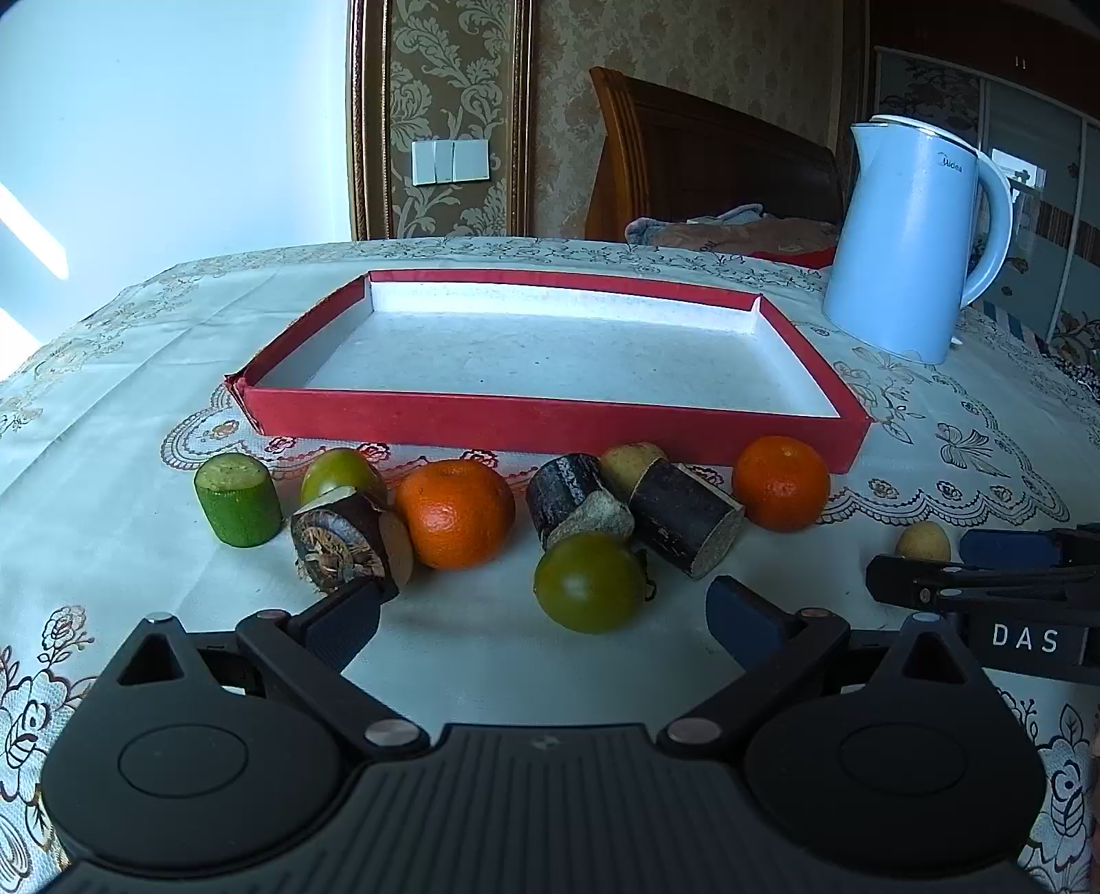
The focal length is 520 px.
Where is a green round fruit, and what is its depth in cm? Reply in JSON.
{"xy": [590, 582], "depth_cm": 15.1}
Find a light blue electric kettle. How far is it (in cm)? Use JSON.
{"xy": [899, 290], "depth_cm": 37.9}
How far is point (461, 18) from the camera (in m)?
0.73
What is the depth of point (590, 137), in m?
1.14
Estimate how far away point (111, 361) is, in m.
0.33
